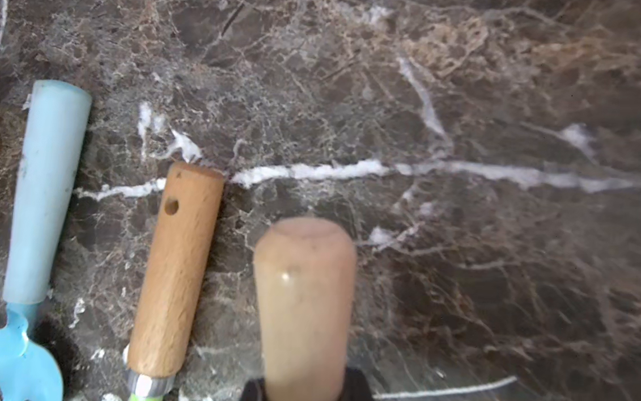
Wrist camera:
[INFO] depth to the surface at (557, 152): 13.4 centimetres
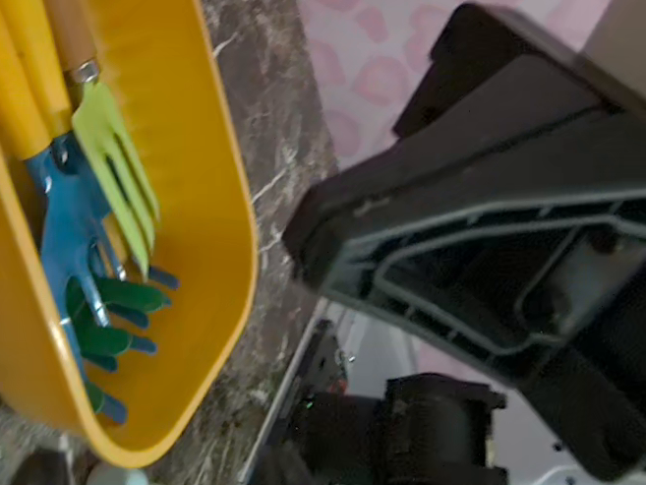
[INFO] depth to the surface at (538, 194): 14.4 centimetres
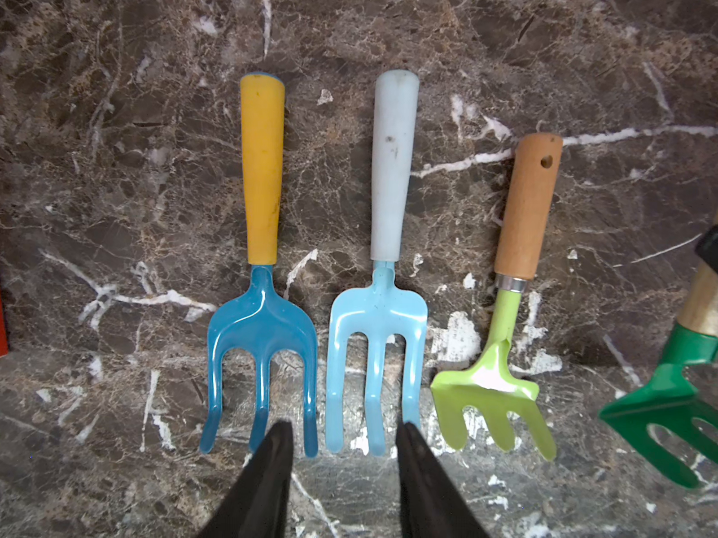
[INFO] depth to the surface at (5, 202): 18.0 centimetres
